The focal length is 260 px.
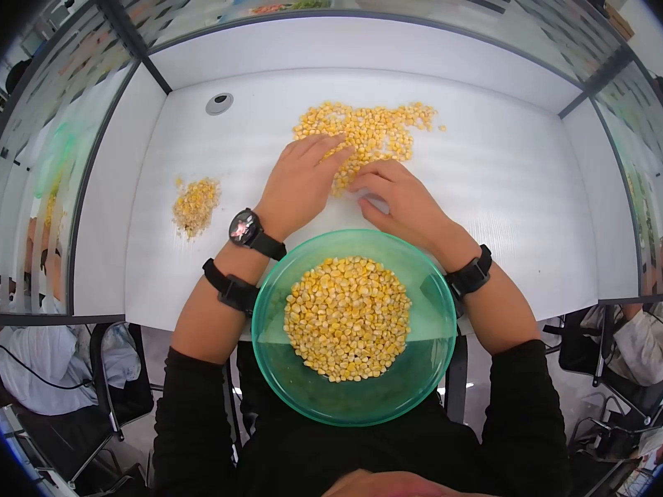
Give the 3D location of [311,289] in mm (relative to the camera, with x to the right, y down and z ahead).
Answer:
(-26, 52, 318)

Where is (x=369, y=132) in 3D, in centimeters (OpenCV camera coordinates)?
(6.1, -18.8, 37.9)

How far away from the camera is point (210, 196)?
1.204ft

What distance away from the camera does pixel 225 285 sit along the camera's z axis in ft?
0.934

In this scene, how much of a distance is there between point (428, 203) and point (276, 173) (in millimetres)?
199

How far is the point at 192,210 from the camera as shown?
1.183ft

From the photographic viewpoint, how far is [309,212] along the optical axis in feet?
1.040

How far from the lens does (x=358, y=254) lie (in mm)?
328

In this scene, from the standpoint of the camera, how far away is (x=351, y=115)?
388mm

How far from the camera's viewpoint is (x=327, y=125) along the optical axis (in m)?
0.383

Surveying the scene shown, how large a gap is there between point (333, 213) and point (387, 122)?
0.614 ft

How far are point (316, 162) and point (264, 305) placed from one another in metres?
0.182

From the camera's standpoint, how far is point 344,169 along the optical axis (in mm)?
372

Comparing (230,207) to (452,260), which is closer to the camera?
(452,260)

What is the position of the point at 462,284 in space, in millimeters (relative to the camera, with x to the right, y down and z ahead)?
(175, 49, 305)

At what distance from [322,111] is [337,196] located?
159mm

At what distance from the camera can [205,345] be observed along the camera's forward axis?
270 millimetres

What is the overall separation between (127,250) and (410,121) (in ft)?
1.850

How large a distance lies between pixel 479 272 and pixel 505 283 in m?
0.054
